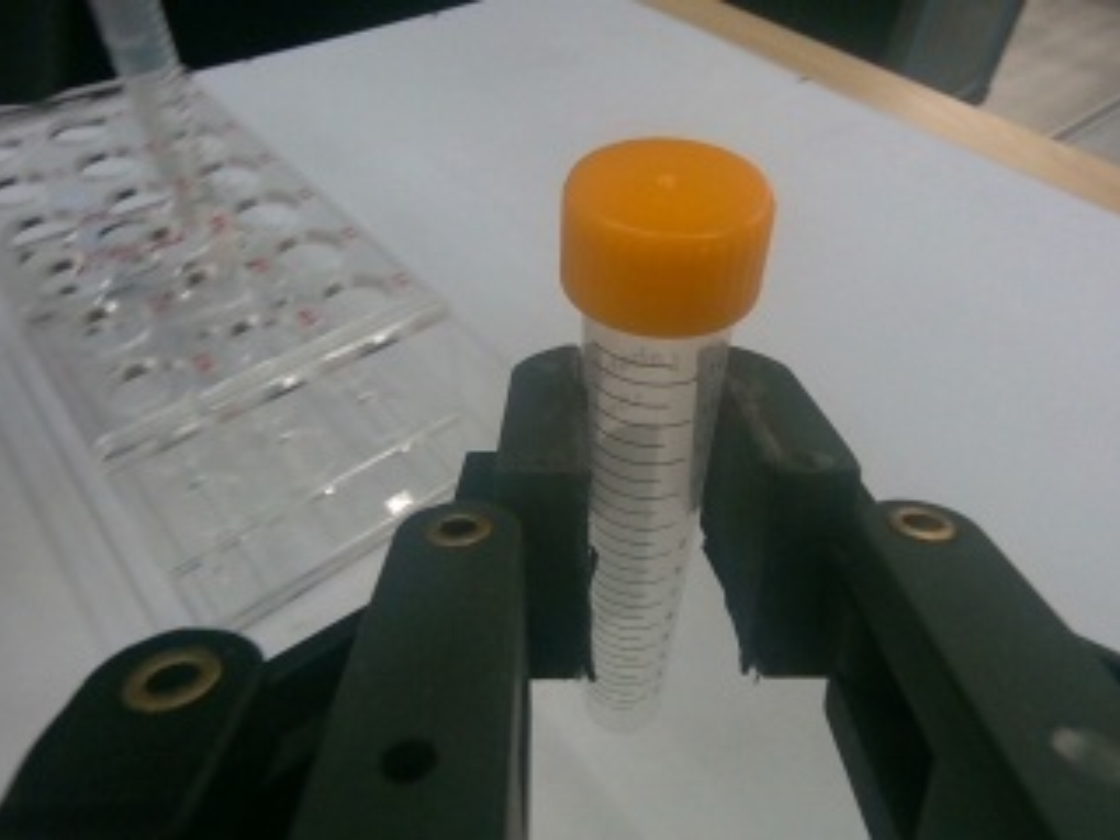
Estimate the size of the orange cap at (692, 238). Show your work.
Physical span ≈ 1.8 cm
Edge pixels: (565, 238), (768, 238)
Span in pixels = 768 − 565 = 203 px
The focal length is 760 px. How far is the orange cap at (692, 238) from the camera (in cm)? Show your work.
Depth = focal length × physical span ÷ span in pixels = 760 × 1.8 ÷ 203 = 6.7 cm
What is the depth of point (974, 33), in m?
1.599
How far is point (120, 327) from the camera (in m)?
0.168
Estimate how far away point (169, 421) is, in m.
0.147
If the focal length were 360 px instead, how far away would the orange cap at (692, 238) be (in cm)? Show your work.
Depth = focal length × physical span ÷ span in pixels = 360 × 1.8 ÷ 203 = 3.2 cm
